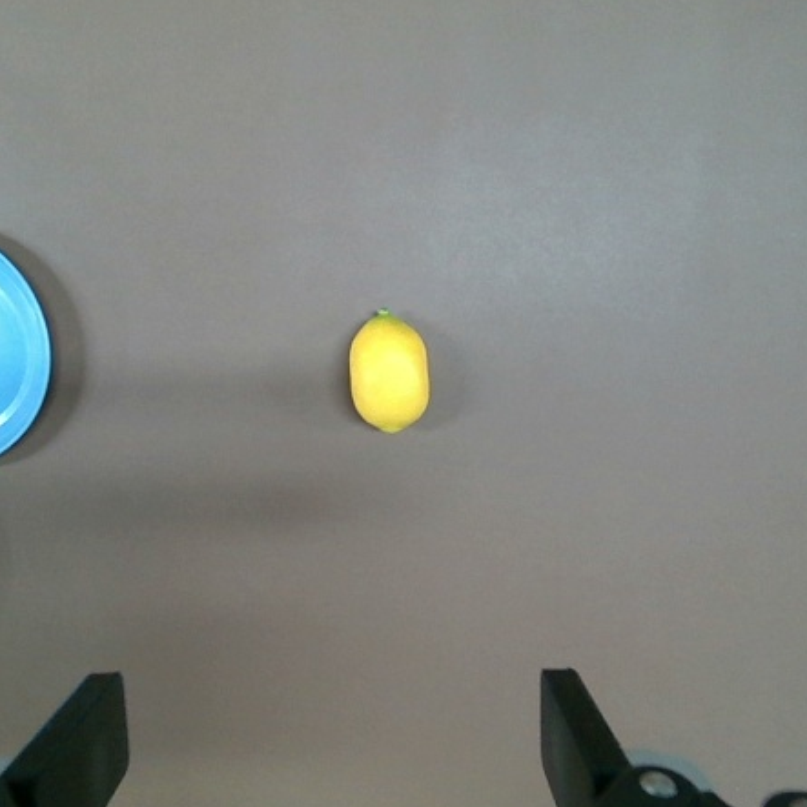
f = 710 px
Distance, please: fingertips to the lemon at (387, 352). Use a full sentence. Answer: The separation between the fingertips and the lemon at (387, 352) measures 37.0 centimeters.
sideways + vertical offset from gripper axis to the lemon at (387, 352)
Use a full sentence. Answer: The gripper should go 1.8 centimeters to the right and 7.0 centimeters up.
